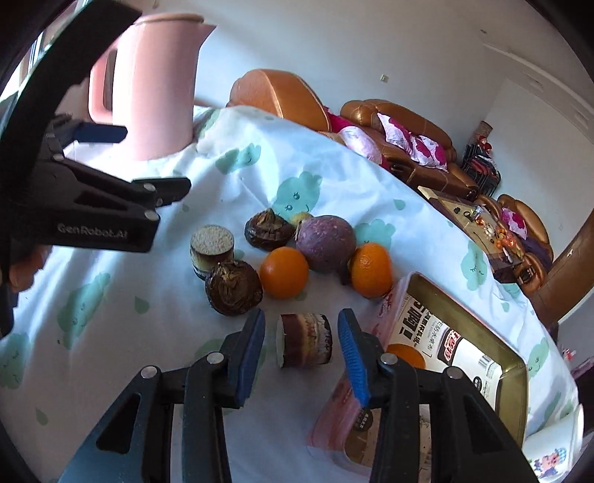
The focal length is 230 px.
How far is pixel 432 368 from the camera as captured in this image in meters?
0.161

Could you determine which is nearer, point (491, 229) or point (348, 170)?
point (348, 170)

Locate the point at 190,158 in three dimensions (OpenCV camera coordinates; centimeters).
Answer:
(-14.4, -12.9, 25.7)

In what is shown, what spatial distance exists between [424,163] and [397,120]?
0.592 metres

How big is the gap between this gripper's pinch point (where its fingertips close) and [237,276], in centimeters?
4.8

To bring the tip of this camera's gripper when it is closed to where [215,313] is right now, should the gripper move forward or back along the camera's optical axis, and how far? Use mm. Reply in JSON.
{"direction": "forward", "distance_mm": 21}

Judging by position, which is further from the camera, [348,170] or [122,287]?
[348,170]

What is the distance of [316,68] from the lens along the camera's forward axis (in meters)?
1.714

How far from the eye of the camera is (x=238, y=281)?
0.461 feet

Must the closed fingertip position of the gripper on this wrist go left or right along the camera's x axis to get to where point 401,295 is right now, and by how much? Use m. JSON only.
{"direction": "right", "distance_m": 0.070}

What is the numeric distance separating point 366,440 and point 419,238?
18.7cm

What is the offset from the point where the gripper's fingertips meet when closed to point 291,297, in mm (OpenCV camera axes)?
(-7, -4, 46)

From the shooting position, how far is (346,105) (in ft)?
6.860

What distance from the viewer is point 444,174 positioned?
226.4 cm

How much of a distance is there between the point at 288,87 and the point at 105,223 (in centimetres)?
122.5

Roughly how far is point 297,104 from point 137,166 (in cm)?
95.6

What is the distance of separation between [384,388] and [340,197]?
7.97 inches

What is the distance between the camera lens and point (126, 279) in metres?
0.134

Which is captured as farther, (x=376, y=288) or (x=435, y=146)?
(x=435, y=146)

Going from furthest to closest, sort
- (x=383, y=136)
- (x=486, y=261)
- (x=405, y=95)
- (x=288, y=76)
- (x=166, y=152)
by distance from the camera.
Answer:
(x=405, y=95) > (x=383, y=136) > (x=288, y=76) > (x=166, y=152) > (x=486, y=261)

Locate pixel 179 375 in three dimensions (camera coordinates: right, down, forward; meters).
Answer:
(-0.044, 0.043, 0.066)

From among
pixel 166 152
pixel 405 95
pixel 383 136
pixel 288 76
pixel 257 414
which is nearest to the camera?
pixel 257 414

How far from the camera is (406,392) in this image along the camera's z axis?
0.054m

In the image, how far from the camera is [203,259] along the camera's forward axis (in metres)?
0.148

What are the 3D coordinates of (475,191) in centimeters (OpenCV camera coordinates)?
(264.4, -97.3, 256.9)

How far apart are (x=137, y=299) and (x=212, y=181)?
15.0cm

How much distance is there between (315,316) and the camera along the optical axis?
13.9cm
